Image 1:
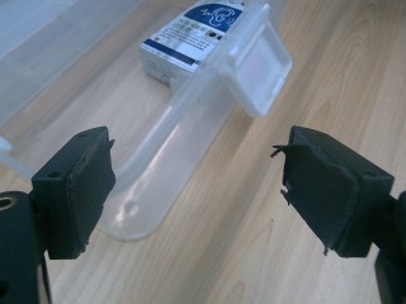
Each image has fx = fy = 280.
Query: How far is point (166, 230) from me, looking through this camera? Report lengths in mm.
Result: 216 mm
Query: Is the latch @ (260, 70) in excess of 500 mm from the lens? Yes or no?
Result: No
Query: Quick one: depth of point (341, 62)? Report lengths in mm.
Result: 314 mm
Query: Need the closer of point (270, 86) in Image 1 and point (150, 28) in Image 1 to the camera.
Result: Point (270, 86) in Image 1
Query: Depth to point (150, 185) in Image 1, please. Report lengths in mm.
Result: 237 mm
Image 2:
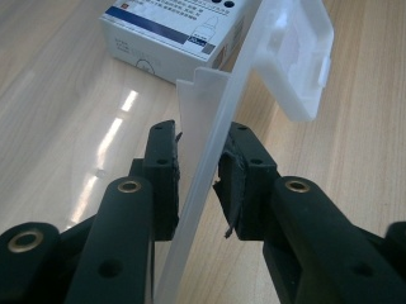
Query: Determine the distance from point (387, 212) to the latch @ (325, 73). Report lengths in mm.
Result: 94 mm
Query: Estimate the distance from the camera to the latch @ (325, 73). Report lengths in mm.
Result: 156 mm
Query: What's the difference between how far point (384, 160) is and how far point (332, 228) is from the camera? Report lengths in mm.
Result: 128 mm
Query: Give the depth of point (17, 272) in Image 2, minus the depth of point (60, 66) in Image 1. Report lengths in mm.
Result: -278 mm
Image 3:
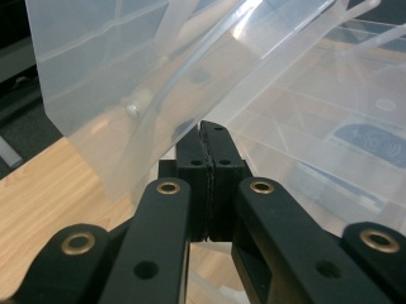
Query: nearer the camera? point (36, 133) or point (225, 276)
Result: Point (225, 276)
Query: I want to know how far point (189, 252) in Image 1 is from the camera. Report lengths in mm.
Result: 206 mm
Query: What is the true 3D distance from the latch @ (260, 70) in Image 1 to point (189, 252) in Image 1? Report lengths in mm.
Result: 147 mm
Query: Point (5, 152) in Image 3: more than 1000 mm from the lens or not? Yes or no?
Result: Yes
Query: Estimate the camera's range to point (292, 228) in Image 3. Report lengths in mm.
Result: 63 mm
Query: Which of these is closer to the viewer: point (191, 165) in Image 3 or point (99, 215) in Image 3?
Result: Point (191, 165) in Image 3
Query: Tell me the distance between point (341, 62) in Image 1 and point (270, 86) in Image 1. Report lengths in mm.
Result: 147 mm
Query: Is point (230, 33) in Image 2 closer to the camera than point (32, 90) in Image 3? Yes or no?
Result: Yes
